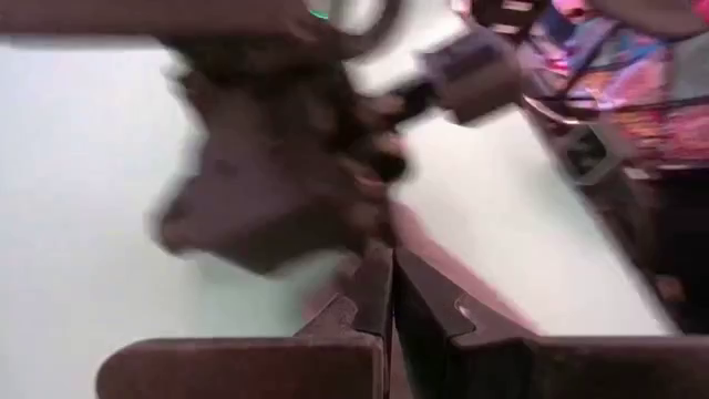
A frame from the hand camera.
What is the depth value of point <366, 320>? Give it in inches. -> 2.5in.
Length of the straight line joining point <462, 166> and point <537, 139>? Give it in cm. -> 10.3cm.
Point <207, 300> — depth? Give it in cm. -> 20.9cm.
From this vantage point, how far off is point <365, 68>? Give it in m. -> 0.391m.
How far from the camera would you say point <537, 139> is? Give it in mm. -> 361mm.
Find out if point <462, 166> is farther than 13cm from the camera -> Yes.
